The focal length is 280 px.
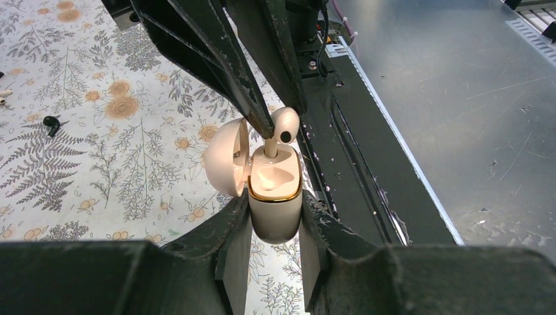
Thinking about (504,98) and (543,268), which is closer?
(543,268)

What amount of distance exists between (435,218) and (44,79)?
59.4 cm

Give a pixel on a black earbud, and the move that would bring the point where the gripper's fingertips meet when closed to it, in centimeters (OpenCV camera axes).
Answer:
(51, 123), offset (-30.9, -7.0, 23.1)

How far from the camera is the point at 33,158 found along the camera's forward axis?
1.182 feet

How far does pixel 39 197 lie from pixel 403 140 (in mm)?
467

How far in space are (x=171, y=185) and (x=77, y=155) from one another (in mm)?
138

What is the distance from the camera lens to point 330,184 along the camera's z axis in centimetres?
35.1

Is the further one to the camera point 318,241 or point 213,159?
point 213,159

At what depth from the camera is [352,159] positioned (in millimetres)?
371

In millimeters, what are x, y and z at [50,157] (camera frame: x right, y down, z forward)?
(-297, -3, 362)

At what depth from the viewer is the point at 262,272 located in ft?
0.970

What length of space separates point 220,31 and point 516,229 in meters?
0.392

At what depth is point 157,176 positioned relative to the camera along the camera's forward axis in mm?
352

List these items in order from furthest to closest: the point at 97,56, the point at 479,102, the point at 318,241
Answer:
the point at 97,56
the point at 479,102
the point at 318,241

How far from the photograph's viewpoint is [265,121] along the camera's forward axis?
12.5cm

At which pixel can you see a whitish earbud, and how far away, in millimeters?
(284, 125), 128 millimeters

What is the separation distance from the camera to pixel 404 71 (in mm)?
464

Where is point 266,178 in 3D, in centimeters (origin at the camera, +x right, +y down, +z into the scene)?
(-0.5, 0.8, 11.9)

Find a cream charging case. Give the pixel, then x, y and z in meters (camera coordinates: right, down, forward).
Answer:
(275, 200), at (-0.001, 0.015, 0.107)

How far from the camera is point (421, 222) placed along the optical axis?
32.4 cm
